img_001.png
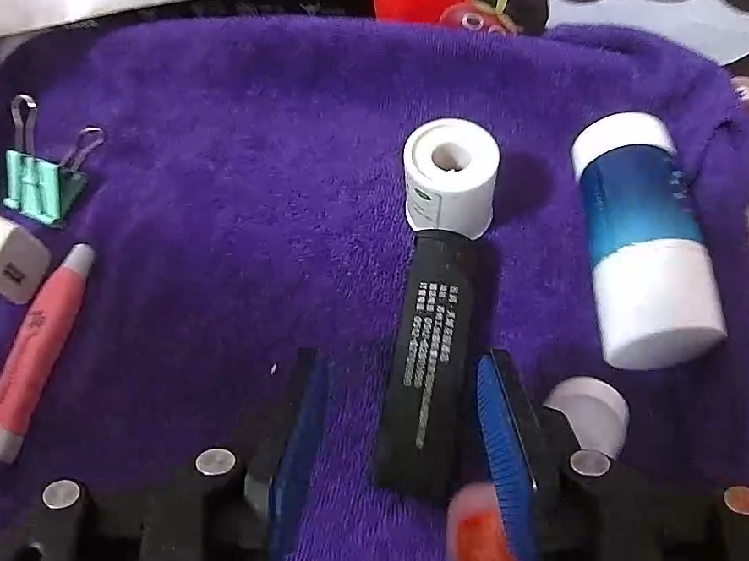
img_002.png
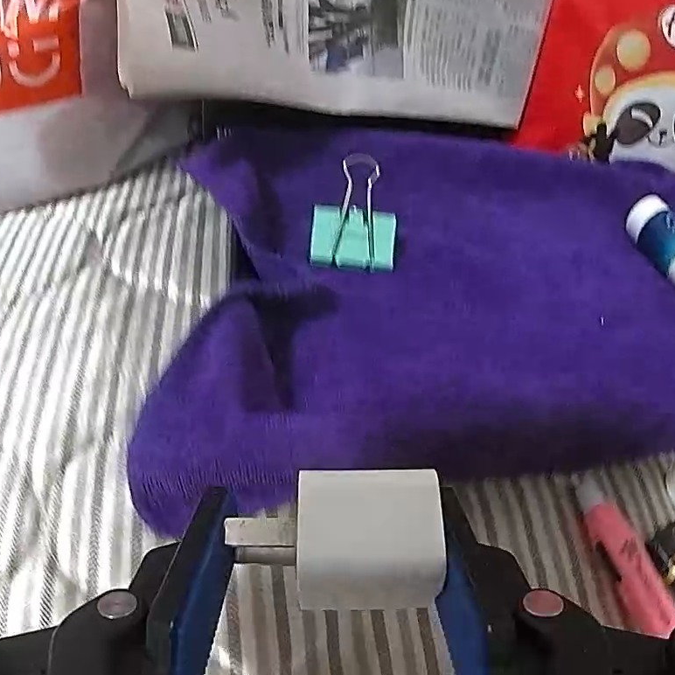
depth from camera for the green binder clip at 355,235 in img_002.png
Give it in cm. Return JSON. {"value_cm": 25.7}
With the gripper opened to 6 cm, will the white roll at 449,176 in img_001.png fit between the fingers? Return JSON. {"value": true}
